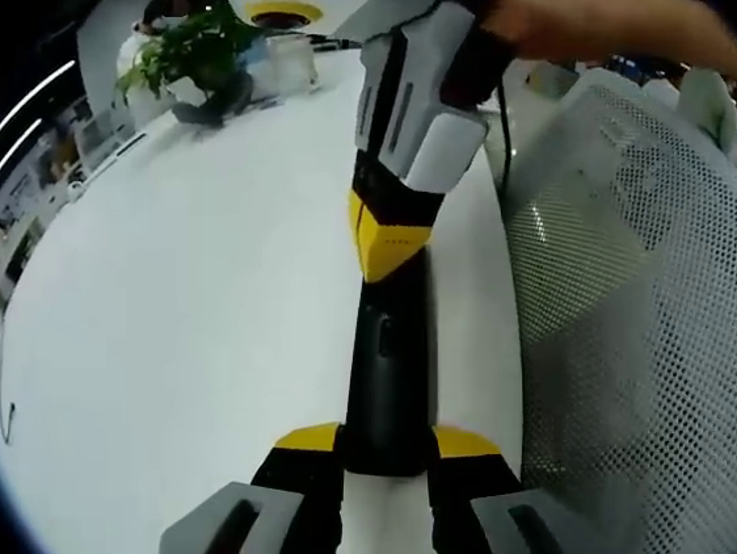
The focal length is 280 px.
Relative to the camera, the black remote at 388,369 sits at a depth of 4.6 inches.
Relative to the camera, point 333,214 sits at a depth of 8.6 inches.
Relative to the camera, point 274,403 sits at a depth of 5.2 inches.
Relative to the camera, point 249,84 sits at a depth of 16.6 inches.
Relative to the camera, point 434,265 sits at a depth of 7.1 inches.
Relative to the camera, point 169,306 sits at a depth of 6.9 inches.
